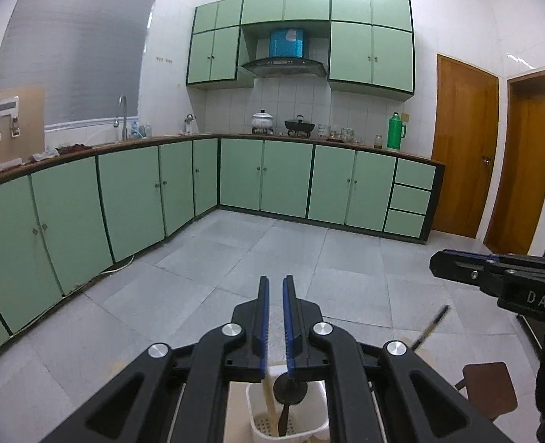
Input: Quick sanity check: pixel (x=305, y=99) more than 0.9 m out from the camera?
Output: yes
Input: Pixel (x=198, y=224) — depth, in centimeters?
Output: That's 210.7 cm.
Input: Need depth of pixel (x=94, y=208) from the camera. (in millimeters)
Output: It's about 1084 mm away.
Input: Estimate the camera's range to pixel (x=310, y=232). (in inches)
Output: Somewhere near 82.6 in.
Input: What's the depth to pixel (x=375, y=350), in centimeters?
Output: Its depth is about 6.9 cm.
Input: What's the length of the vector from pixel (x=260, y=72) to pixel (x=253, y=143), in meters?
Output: About 0.863 m apart.
